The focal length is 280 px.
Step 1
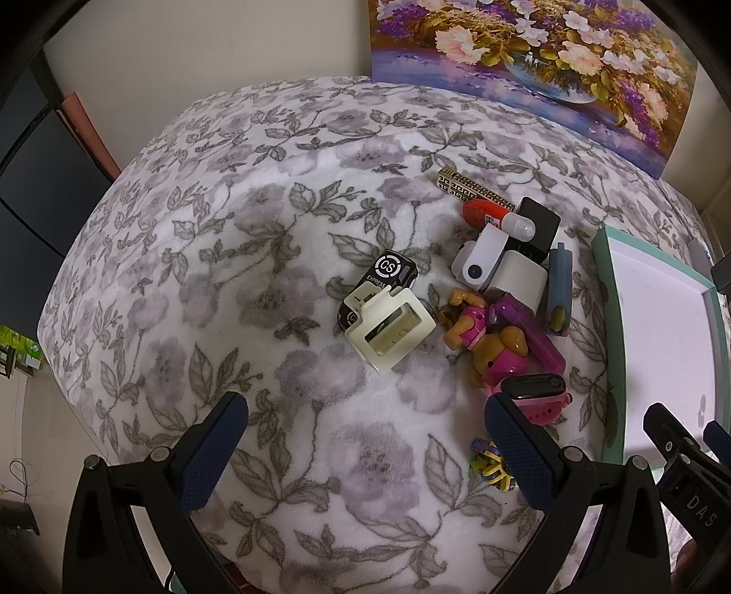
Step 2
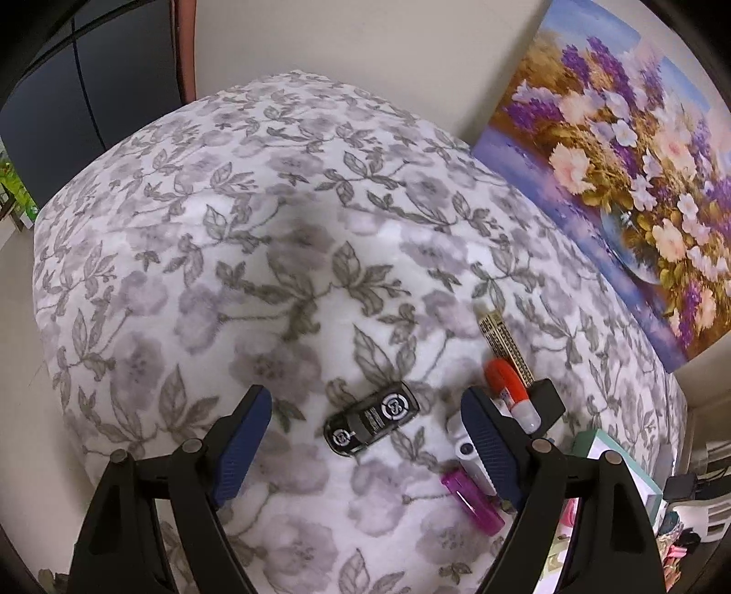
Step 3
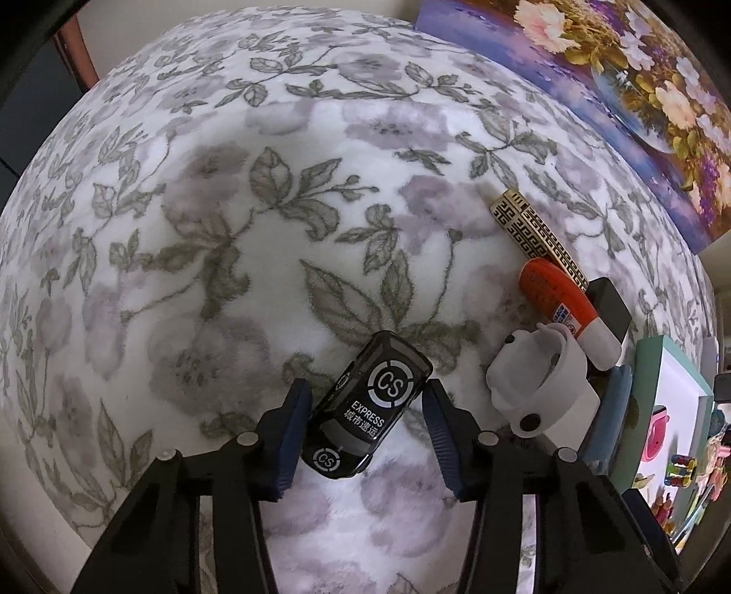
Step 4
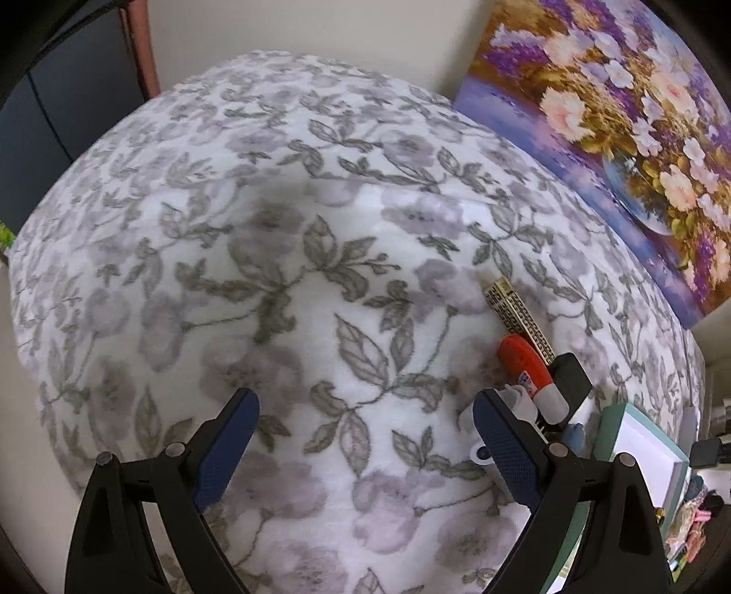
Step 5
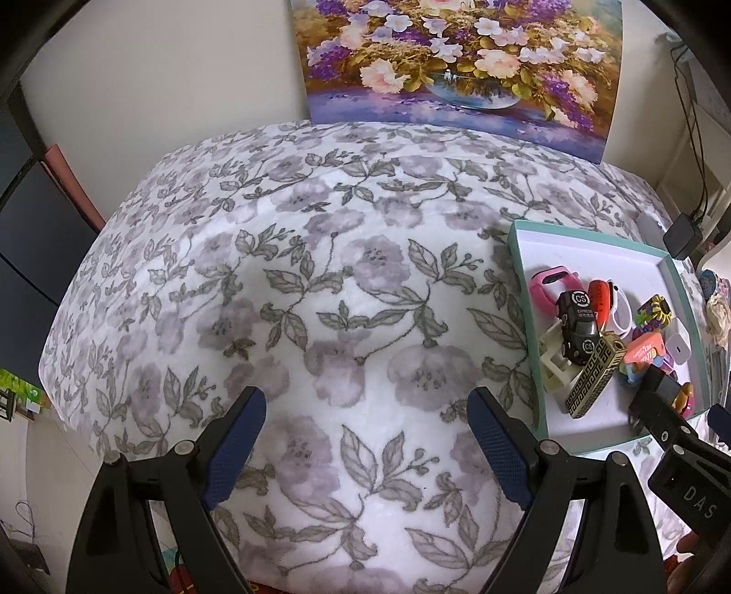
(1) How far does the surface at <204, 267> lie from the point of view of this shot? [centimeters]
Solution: 31.4 centimetres
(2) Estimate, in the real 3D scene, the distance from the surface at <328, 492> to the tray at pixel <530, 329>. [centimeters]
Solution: 21.5 centimetres
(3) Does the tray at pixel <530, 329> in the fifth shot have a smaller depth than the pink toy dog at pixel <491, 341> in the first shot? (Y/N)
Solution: N
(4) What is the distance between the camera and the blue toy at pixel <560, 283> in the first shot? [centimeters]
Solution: 17.2 centimetres
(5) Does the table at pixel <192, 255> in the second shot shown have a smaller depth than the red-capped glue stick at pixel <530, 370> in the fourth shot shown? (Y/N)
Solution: N
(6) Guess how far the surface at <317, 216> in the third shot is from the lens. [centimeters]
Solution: 14.8 centimetres
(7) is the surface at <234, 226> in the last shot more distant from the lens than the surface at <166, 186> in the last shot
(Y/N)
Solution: N
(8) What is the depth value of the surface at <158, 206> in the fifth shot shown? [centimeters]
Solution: 42.3 centimetres
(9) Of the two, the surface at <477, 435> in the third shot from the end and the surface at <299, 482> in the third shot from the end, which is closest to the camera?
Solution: the surface at <477, 435> in the third shot from the end
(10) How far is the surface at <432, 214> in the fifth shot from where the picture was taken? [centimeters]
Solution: 31.0 centimetres
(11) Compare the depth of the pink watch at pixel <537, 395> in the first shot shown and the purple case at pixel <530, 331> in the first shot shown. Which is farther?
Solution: the purple case
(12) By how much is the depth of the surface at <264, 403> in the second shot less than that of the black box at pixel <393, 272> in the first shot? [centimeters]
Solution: 9.4 centimetres
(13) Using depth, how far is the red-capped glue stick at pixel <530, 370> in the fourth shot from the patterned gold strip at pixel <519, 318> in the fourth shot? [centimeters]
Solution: 4.5 centimetres
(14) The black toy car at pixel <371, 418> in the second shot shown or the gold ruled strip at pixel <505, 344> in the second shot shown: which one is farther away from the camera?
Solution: the gold ruled strip
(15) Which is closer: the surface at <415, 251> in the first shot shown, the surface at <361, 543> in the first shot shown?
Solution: the surface at <361, 543> in the first shot shown
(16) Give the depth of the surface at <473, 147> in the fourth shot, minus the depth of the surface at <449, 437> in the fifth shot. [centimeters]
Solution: 9.8 centimetres
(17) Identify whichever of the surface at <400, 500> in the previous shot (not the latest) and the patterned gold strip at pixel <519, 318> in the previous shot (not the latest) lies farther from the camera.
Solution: the patterned gold strip at pixel <519, 318> in the previous shot (not the latest)
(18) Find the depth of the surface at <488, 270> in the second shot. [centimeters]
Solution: 29.3 centimetres
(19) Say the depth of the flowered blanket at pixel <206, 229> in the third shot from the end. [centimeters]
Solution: 13.9 centimetres
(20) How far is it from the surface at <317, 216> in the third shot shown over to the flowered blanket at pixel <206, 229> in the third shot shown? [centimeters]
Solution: 6.6 centimetres
